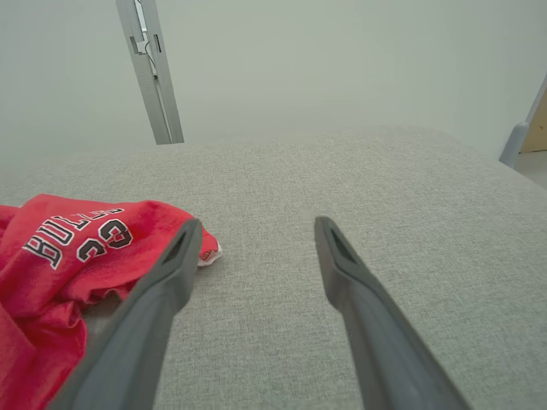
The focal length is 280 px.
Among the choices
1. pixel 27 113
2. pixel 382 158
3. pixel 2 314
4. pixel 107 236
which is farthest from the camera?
pixel 27 113

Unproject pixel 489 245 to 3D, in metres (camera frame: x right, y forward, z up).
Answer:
(0.182, 0.251, -0.034)

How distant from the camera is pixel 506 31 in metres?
0.70

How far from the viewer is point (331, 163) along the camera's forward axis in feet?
1.19

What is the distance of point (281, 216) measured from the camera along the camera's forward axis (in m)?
0.27

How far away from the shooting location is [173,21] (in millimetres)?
587

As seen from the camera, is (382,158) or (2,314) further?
(382,158)

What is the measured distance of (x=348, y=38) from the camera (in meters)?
0.66

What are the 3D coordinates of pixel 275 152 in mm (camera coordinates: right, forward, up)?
(2, 391, 72)

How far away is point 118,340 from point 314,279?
17.3 centimetres

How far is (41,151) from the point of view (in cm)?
70.3

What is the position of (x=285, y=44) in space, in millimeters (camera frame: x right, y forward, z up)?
(28, 649, 368)

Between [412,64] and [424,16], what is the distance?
0.10m

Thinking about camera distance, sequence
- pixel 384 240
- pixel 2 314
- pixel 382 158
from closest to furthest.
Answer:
pixel 2 314
pixel 384 240
pixel 382 158

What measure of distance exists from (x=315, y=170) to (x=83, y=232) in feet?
0.83

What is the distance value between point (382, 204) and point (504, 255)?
0.10 meters

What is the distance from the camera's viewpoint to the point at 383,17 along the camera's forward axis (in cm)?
64.7

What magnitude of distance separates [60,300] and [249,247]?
138 mm

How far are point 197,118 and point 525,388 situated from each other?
28.58 inches

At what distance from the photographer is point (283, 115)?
74.6cm

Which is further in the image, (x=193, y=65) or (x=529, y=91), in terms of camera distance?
(x=529, y=91)

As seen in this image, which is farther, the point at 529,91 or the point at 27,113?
the point at 529,91

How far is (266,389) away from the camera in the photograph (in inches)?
6.31
